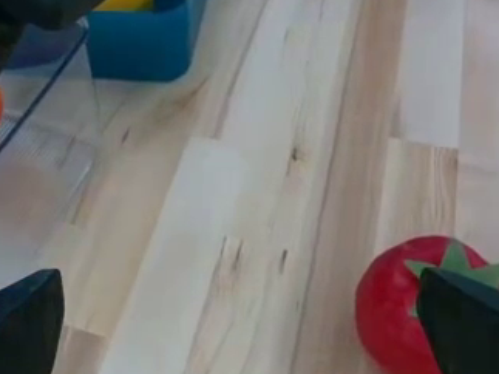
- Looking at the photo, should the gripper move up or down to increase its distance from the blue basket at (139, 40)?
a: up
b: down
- b
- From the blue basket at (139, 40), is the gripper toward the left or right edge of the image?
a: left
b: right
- b
